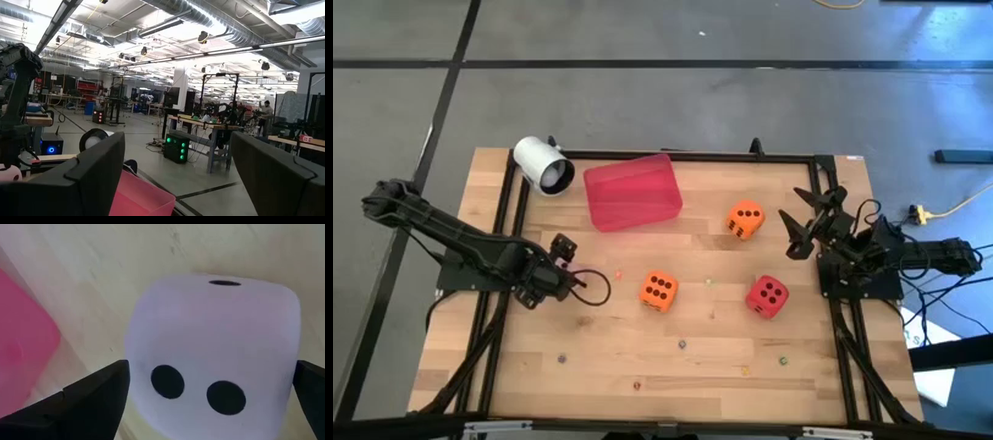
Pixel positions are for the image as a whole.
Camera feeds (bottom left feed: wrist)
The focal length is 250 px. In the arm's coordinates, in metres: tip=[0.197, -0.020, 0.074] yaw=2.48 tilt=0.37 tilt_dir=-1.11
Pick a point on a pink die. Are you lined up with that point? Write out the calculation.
Pink die: pixel (212, 364)
Where the gripper would land: (213, 363)
Error right in the image ≈ -0.001 m
Error up in the image ≈ -0.001 m
Image right, in the arm's axes = (cos(yaw), sin(yaw)) = (cos(2.48), sin(2.48)) = (-0.789, 0.614)
Image up, in the arm's axes = (-sin(yaw), cos(yaw)) = (-0.614, -0.789)
Move = error right × image right + error up × image up = -0.001 × (-0.789, 0.614) + (-0.001) × (-0.614, -0.789) = (0.001, 0.000) m
New position = tip + move = (0.197, -0.020) + (0.001, 0.000) = (0.198, -0.020) m
Distance to move = √(0.001² + 0.000²) = 0.001 m
Lined up (within 0.02 m)? 0.001 < 0.02, so yes
